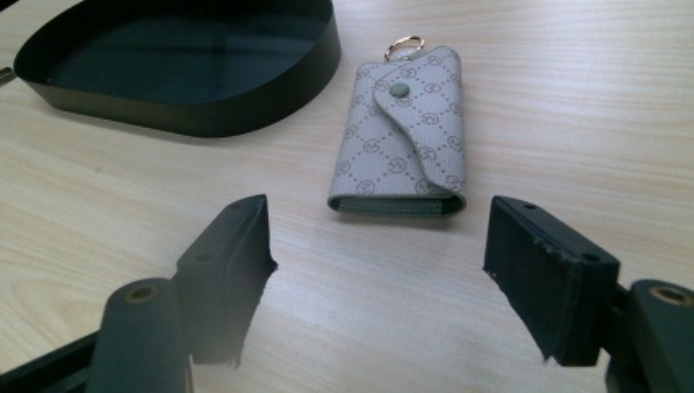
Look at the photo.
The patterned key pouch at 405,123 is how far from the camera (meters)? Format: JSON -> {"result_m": 0.174}
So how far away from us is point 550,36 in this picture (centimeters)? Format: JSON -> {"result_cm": 23.4}
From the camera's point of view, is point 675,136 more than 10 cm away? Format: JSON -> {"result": true}
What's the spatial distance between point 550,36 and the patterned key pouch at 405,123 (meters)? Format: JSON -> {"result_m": 0.141}
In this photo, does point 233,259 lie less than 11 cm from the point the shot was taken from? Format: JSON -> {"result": true}
